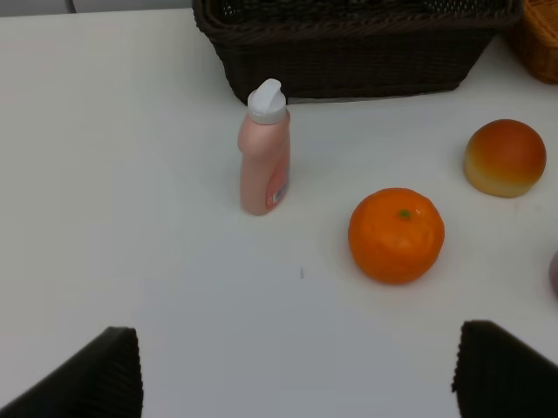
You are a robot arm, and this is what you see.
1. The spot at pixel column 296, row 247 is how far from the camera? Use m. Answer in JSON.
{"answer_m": 0.434}
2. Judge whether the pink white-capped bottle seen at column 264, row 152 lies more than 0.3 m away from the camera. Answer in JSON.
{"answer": true}
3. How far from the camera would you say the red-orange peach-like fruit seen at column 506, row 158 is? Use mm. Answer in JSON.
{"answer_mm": 447}
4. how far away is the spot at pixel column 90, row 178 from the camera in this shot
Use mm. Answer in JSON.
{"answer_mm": 470}
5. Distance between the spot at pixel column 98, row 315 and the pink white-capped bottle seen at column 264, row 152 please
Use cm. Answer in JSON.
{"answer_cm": 17.2}
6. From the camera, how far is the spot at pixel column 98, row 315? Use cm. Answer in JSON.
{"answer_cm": 39.4}
